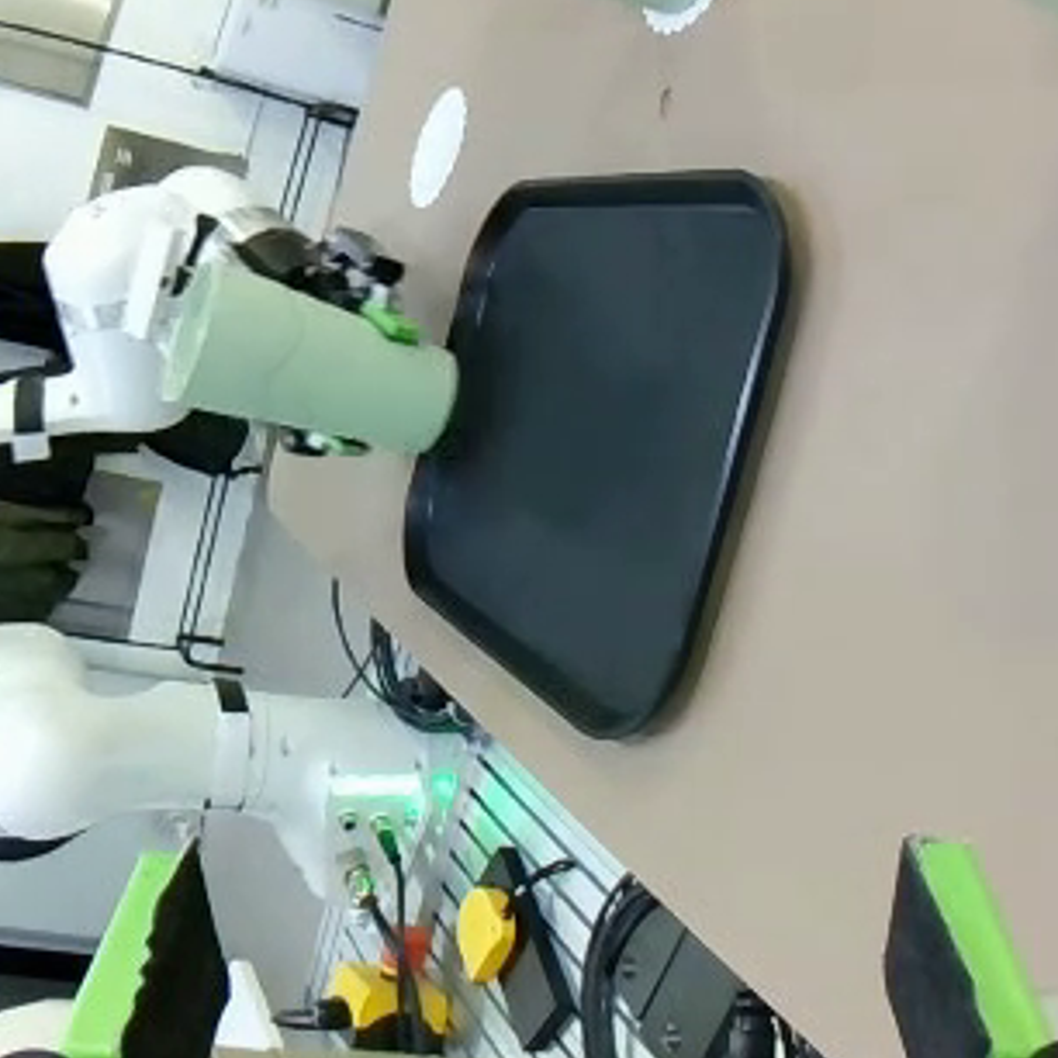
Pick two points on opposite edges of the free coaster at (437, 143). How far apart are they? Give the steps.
True size ≈ 9.7 cm
Edge pixels: (417, 207), (457, 89)
Apparent size = √((457 - 417)² + (207 - 89)²) = 125 px
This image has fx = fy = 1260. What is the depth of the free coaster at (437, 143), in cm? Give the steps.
Distance = focal length · true size / apparent size = 1260 · 9.7 / 125 = 97.8 cm
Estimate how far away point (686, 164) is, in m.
0.605
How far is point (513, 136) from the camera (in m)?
0.812
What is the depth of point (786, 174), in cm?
52.7
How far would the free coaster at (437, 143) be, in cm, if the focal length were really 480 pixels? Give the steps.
Distance = focal length · true size / apparent size = 480 · 9.7 / 125 = 37.2 cm
